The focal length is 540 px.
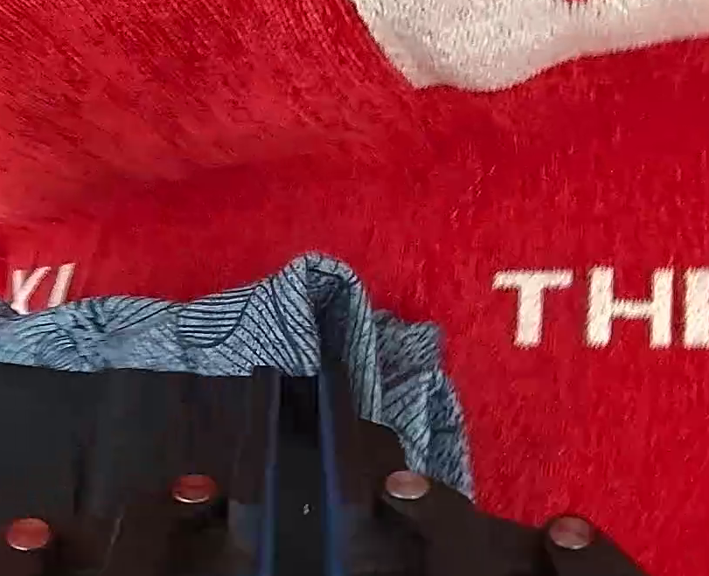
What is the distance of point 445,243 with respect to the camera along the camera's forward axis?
207 millimetres

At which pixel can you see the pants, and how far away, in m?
(133, 412), 0.187 m

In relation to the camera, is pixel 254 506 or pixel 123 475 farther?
pixel 123 475

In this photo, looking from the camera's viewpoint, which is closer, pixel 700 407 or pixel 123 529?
pixel 123 529

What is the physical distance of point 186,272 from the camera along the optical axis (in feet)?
0.877

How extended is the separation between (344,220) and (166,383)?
9.8 cm

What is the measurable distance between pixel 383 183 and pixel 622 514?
0.519 feet

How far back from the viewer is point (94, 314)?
0.669 ft

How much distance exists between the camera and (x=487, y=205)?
0.200 metres

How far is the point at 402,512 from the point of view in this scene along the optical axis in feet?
0.259

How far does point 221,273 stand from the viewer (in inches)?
10.09

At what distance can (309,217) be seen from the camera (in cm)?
23.5

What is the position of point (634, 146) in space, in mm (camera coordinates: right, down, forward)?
(103, -49, 174)

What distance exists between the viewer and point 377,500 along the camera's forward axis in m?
0.084

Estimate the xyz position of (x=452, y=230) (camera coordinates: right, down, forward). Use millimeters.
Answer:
(38, -22, 206)

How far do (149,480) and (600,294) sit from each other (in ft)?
0.564

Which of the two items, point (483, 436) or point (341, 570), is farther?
point (483, 436)

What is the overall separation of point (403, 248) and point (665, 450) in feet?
0.415
